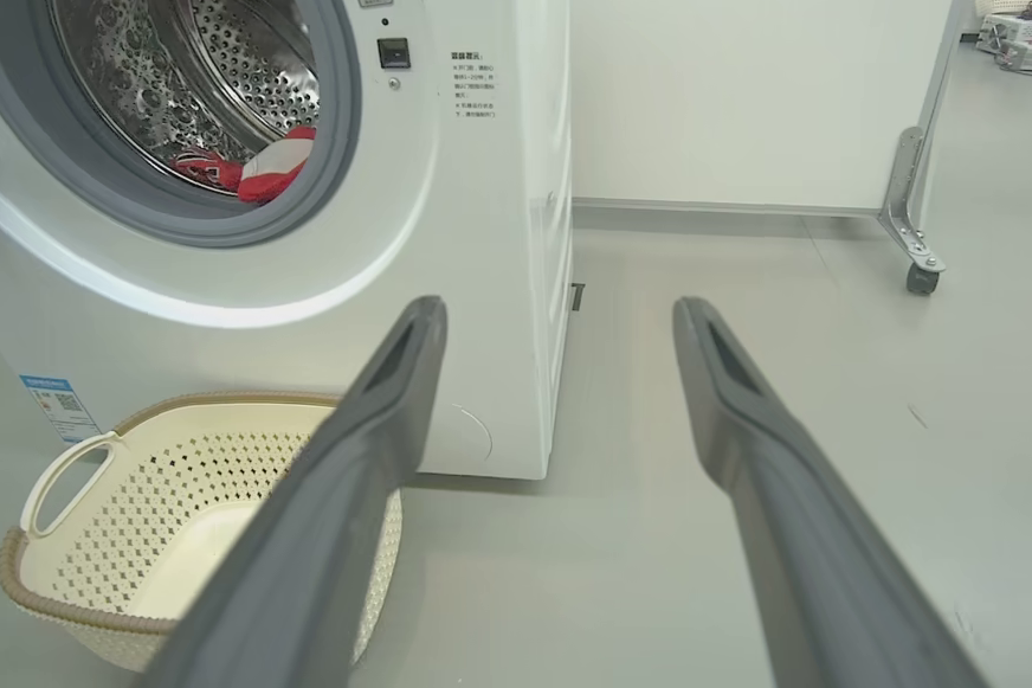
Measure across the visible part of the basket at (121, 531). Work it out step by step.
Actual span ≈ 23.0 cm
Edges: (55, 622), (223, 393)
Span in pixels = √((223 - 55)² + (622 - 393)²) = 284 px
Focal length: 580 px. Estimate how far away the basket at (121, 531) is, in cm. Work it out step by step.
Depth = focal length × actual span / span in pixels = 580 × 23.0 / 284 = 47.0 cm
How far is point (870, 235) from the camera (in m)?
1.147
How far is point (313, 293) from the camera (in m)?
0.534
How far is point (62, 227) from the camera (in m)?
0.530
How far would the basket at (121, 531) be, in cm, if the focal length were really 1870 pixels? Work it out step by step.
Depth = focal length × actual span / span in pixels = 1870 × 23.0 / 284 = 151.4 cm
